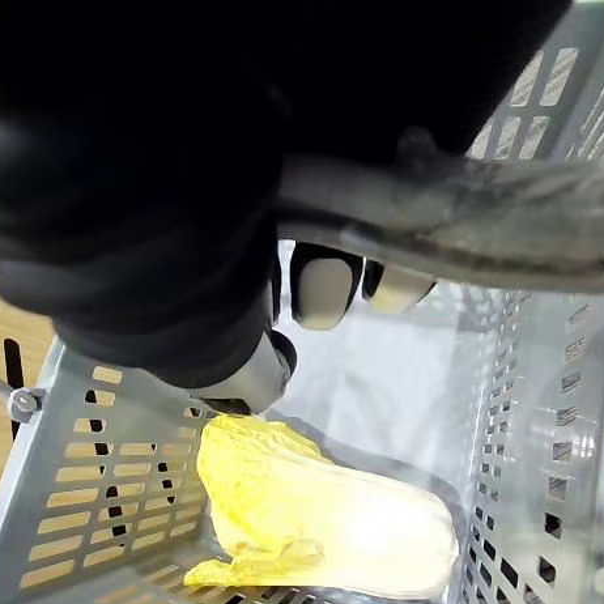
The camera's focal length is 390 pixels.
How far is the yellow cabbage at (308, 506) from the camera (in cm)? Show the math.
True size ≈ 18.7 cm
Opposite edges: (209, 501), (450, 515)
Size in the image = √((450 - 209)² + (515 - 501)²) = 241 px
Distance = focal length × true size / size in the image = 390 × 18.7 / 241 = 30.3 cm
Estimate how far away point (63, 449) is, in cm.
24.4
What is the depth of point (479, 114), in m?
0.064
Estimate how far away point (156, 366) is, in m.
0.084
